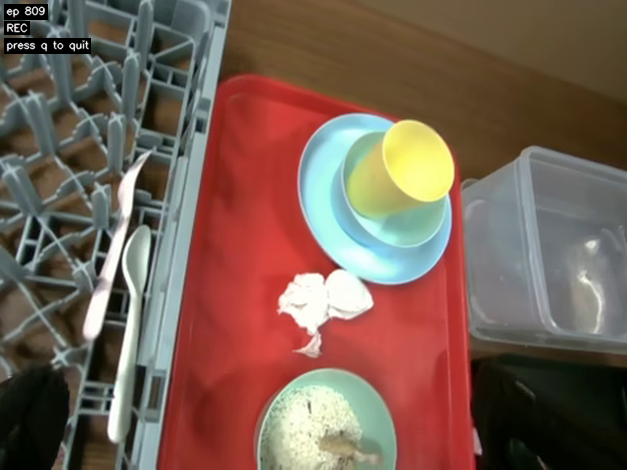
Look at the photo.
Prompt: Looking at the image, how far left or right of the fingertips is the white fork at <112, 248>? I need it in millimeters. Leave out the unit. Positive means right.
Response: -125

